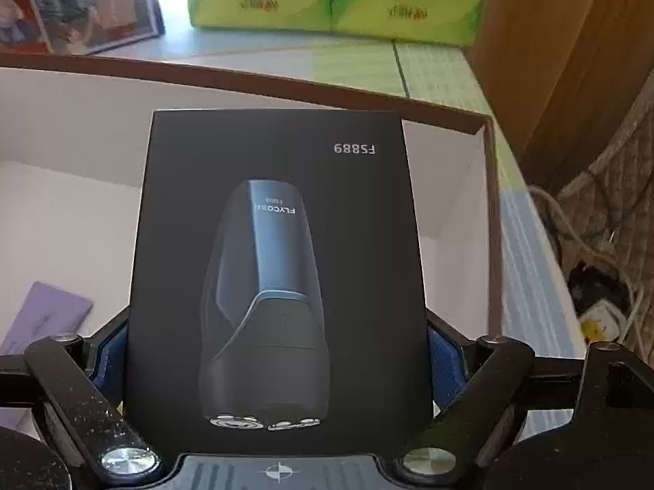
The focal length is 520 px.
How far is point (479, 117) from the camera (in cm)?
23.9
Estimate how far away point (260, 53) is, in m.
0.445
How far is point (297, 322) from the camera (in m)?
0.114
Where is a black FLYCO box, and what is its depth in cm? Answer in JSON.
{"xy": [277, 327], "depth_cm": 11.4}
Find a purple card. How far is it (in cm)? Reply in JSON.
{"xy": [48, 311], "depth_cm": 29.6}
